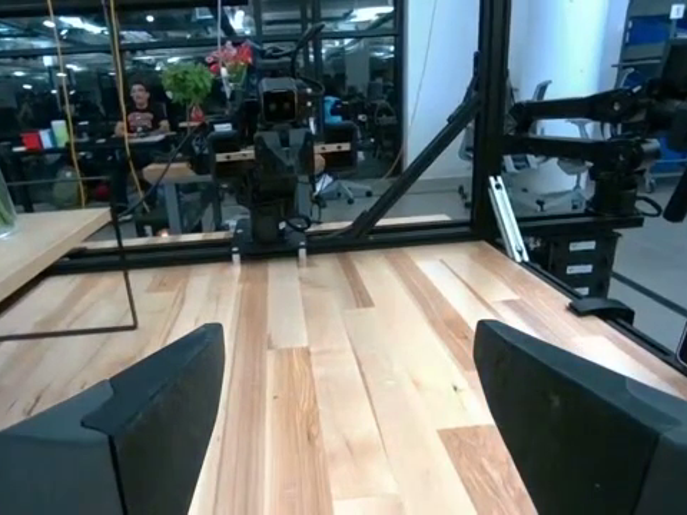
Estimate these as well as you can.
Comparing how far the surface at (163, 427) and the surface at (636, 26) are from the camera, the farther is the surface at (636, 26).
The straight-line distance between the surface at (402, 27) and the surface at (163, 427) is 4.7 meters.
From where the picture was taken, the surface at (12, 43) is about 3.9 meters away.
